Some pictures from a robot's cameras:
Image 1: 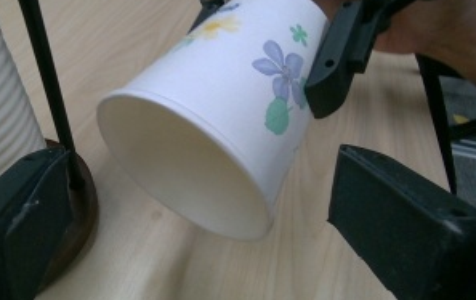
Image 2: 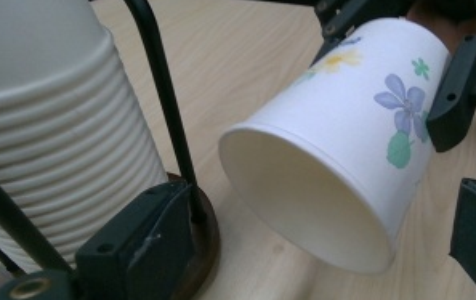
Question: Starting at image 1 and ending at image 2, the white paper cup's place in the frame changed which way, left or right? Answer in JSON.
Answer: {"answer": "right"}

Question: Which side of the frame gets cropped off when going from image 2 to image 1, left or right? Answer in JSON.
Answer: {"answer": "left"}

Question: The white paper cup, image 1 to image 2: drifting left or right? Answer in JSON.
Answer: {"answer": "right"}

